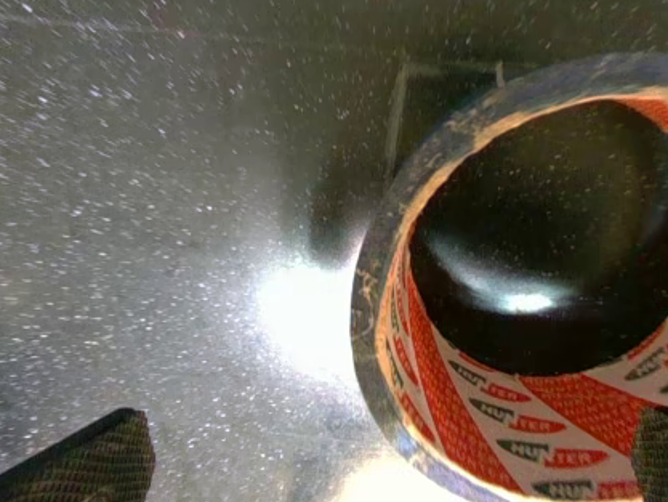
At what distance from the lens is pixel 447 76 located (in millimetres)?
131

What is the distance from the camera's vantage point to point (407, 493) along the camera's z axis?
0.168 metres

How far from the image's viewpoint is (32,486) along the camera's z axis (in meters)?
0.073

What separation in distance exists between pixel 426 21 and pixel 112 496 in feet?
0.394

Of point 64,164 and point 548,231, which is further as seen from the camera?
point 64,164

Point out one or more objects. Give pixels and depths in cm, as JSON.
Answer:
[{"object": "tape roll", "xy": [606, 283], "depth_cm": 13.3}]

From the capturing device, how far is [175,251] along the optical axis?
0.542ft

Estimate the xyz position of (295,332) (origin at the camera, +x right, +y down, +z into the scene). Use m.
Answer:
(-0.011, 0.025, 0.163)

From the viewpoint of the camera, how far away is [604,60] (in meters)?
0.076

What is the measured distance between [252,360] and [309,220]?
50 mm

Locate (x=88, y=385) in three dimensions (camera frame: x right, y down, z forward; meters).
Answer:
(-0.083, 0.046, 0.188)

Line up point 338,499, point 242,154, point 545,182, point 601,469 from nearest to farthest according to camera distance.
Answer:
1. point 601,469
2. point 545,182
3. point 242,154
4. point 338,499

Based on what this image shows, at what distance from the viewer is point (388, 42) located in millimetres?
133

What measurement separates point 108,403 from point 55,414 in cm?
2.3

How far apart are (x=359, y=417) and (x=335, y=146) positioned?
0.084m

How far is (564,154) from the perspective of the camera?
127 millimetres

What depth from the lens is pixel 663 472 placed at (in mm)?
82

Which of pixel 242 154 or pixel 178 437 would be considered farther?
pixel 178 437
